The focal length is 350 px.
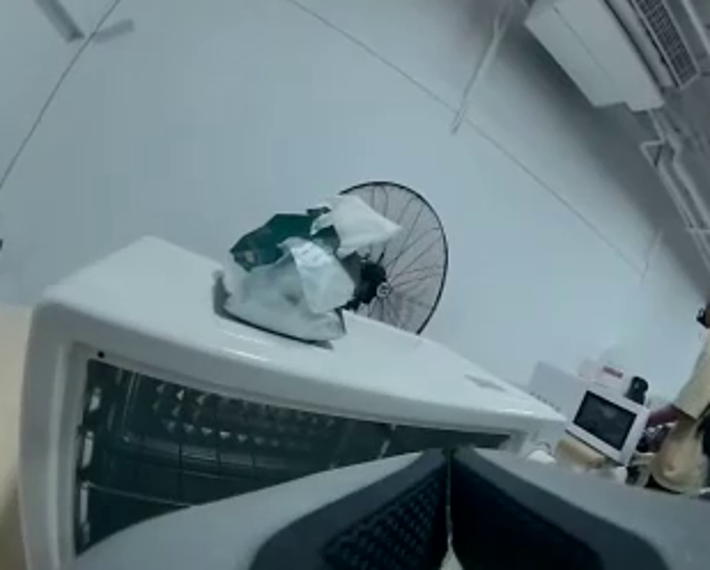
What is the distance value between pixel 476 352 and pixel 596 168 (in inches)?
68.54

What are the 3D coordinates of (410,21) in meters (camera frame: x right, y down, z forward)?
(0.229, -1.451, 1.632)

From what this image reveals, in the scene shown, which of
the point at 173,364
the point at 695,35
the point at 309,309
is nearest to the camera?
the point at 173,364

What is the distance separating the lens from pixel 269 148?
5.153ft

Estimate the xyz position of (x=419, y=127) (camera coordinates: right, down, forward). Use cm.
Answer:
(31.7, -85.3, 175.6)

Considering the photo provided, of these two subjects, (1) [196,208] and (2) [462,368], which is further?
(1) [196,208]

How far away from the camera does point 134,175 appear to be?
141.9 cm

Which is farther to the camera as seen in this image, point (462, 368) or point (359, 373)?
point (462, 368)

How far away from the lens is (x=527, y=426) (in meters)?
0.281

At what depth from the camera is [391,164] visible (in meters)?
1.747

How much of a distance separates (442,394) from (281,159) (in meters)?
1.553

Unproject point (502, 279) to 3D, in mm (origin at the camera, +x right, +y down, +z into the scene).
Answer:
(922, -36, 2060)

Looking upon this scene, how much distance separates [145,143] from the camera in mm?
1410

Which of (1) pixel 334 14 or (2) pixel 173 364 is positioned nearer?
(2) pixel 173 364

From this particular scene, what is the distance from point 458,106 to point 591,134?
1.253m

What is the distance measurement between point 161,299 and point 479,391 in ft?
0.869

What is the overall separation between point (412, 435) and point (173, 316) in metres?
0.313

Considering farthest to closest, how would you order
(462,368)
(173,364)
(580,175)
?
(580,175)
(462,368)
(173,364)

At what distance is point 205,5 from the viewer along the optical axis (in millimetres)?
1358

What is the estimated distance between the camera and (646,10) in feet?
3.599

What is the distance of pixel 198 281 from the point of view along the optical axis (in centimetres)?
28.6

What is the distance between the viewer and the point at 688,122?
1810 millimetres

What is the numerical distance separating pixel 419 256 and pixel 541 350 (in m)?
1.500
